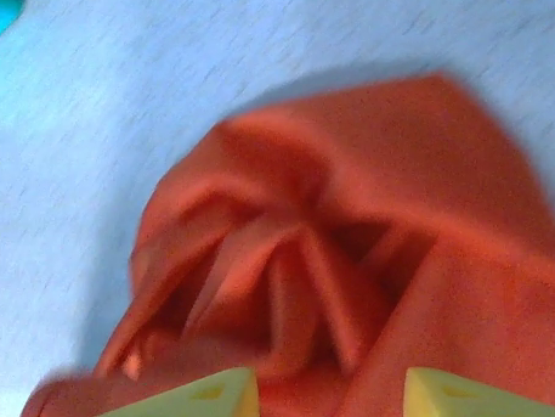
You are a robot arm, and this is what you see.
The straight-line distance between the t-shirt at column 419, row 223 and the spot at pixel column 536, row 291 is 4.7 cm.
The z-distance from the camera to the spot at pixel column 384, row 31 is 21.5 cm.
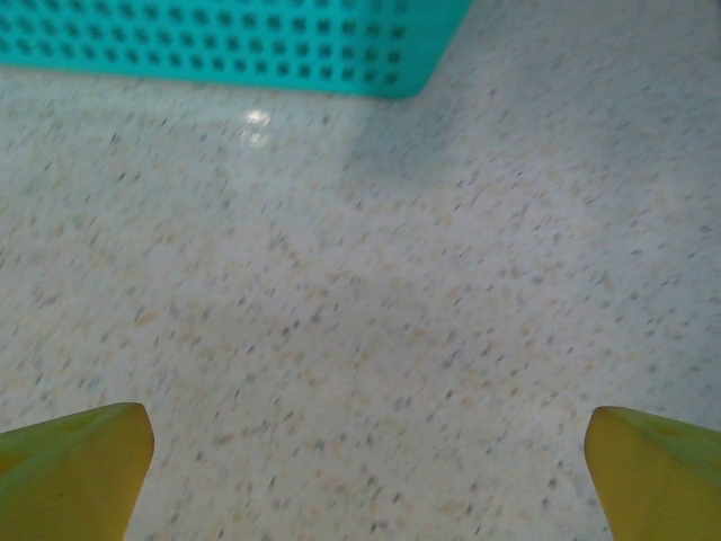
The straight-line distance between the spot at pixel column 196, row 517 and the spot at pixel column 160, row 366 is 5.3 cm.
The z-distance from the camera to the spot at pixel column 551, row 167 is 21.7 cm.
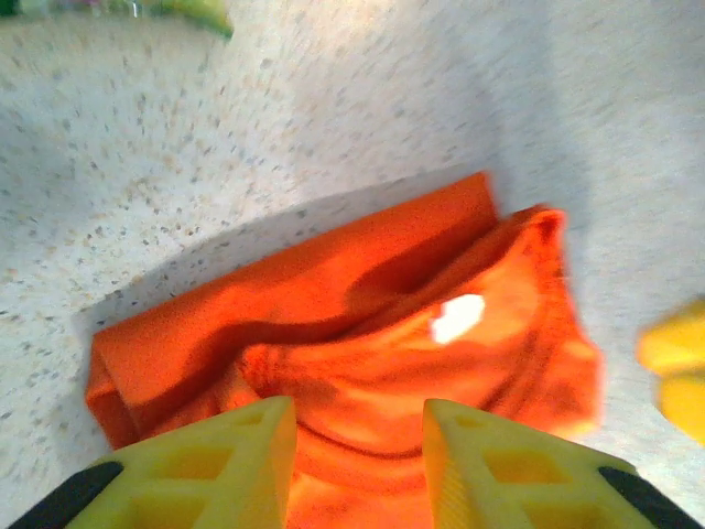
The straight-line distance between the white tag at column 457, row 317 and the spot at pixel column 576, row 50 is 22.7 cm.
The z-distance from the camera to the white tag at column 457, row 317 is 18.0 cm.
